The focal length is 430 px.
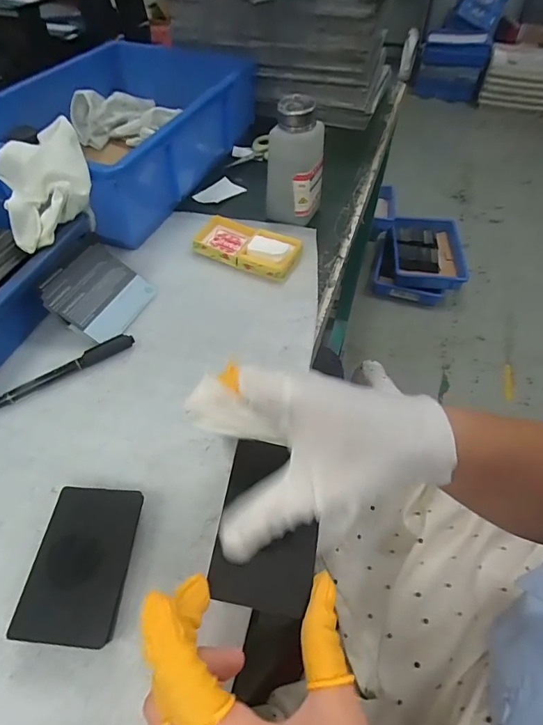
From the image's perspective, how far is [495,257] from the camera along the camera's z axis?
1633 mm

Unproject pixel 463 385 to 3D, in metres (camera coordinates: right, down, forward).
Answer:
(0.578, 0.068, 1.314)

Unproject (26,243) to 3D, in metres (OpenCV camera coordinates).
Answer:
(-0.209, -0.102, 0.358)

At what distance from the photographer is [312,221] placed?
0.51m

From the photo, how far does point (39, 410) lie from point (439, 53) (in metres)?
2.52

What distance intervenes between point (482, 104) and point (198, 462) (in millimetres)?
2703

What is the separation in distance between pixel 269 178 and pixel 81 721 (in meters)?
0.48

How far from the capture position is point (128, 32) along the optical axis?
768 millimetres

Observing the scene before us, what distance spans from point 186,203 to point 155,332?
215mm

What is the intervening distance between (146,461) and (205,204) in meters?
0.35

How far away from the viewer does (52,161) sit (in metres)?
0.36

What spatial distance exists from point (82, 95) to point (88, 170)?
248mm

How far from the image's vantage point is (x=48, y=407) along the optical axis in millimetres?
337

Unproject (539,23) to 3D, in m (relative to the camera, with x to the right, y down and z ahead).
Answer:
(1.255, -1.592, 2.050)

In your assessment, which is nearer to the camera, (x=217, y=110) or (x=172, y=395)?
(x=172, y=395)

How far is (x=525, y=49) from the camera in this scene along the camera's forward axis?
2091 mm

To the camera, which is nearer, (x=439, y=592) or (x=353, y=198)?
(x=439, y=592)

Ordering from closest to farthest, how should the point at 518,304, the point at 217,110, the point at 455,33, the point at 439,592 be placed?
the point at 439,592 < the point at 217,110 < the point at 518,304 < the point at 455,33

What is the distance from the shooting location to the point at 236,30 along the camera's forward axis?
56.5 cm

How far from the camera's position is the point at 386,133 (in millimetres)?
651

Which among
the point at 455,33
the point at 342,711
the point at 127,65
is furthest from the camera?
the point at 455,33

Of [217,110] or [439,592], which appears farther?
[217,110]

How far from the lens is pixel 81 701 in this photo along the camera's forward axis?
0.23 metres
